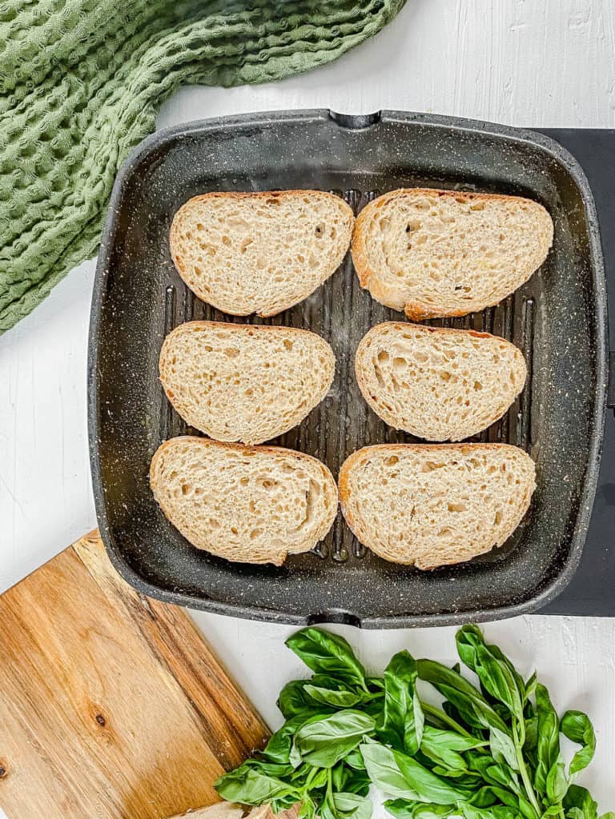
the black grill pan seen at column 343, row 319 observed depth - 0.668 metres.
Distance (the slice of bread seen at column 448, row 249, the green herb leaf seen at column 407, row 776) - 0.291 metres.
the basil leaf seen at column 545, row 739 distance to camera - 0.656 metres.
lens-to-slice of bread seen at column 448, row 249 distance - 0.636 metres.
distance camera to pixel column 66, row 576 - 0.681 metres.
